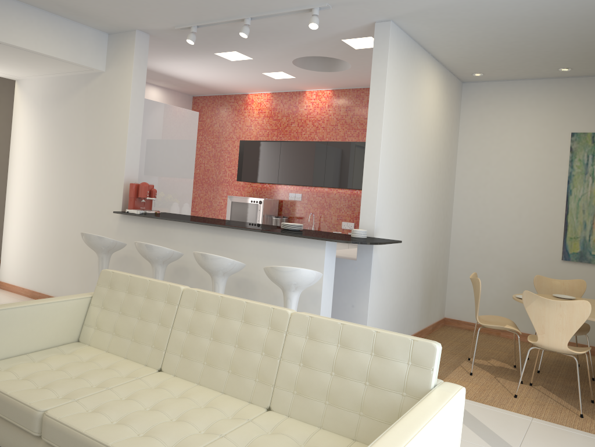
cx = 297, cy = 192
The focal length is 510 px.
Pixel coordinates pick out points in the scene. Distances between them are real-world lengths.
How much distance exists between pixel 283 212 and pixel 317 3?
4.25 m

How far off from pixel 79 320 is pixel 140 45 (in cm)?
333

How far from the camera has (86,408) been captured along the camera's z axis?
249 centimetres

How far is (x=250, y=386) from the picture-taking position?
2681 millimetres

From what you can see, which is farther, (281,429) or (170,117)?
(170,117)

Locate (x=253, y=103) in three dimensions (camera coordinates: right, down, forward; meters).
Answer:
(-0.74, -1.50, 8.62)

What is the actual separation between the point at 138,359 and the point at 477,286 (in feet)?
10.5

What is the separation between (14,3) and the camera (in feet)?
16.2

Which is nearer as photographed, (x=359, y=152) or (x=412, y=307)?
(x=412, y=307)

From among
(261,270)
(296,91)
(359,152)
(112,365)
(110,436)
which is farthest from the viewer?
(296,91)

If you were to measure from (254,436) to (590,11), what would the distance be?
4.05m

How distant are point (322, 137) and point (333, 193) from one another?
0.88 meters

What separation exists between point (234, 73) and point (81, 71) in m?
2.14

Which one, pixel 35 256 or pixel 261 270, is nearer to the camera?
pixel 261 270

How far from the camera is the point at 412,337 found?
237cm

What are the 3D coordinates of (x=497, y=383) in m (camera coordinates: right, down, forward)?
(1.80, 1.71, 4.63)

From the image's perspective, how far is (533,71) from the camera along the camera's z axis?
19.7 ft

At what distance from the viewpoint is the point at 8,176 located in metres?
6.82

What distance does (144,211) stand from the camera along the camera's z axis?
5373 millimetres

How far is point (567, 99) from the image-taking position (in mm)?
6104

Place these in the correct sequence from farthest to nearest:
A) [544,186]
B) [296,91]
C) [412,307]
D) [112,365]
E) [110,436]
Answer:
[296,91], [544,186], [412,307], [112,365], [110,436]

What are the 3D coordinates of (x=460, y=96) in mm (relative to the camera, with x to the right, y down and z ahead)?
(2129, -1254, 6720)

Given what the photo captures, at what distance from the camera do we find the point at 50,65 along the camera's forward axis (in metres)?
5.75
